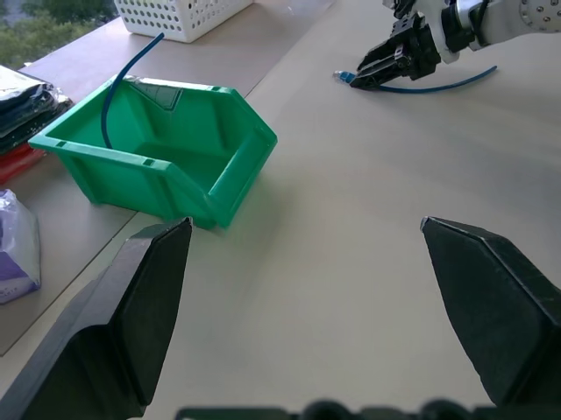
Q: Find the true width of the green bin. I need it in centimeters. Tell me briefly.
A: roughly 12.4 cm
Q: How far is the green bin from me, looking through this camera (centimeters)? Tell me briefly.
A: Maybe 36.7 cm.
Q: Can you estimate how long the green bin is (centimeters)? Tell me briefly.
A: 18.5 cm, roughly.
